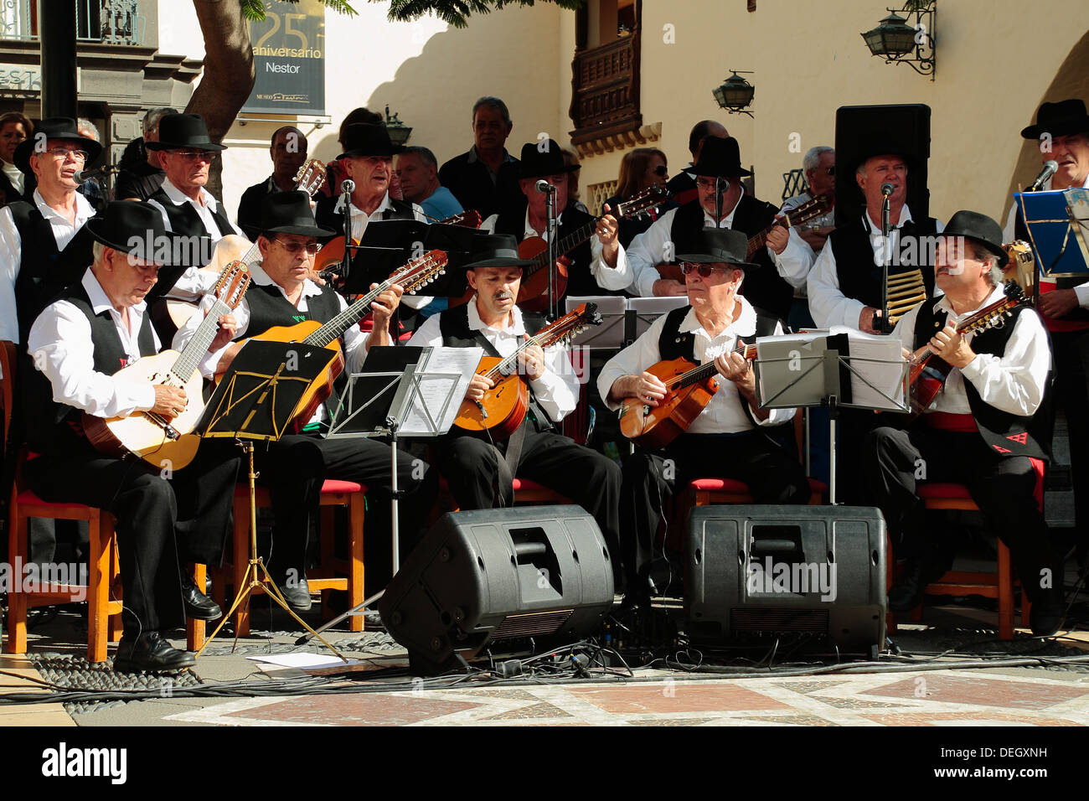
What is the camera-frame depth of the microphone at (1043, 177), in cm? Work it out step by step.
Edges: (1055, 161), (1033, 191)
Actual size parallel to the image plane: about 16.1 cm
Apparent size = sqrt((1055 - 1033)^2 + (191 - 161)^2) = 37 px
Focal length: about 1510 px
Distance = focal length * actual size / apparent size = 1510 * 16.1 / 37 = 657.1 cm
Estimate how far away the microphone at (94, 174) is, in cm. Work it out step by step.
Edges: (76, 178), (119, 168)
Actual size parallel to the image plane: about 21.2 cm
Apparent size = sqrt((119 - 76)^2 + (178 - 168)^2) = 44 px
Distance = focal length * actual size / apparent size = 1510 * 21.2 / 44 = 727.5 cm
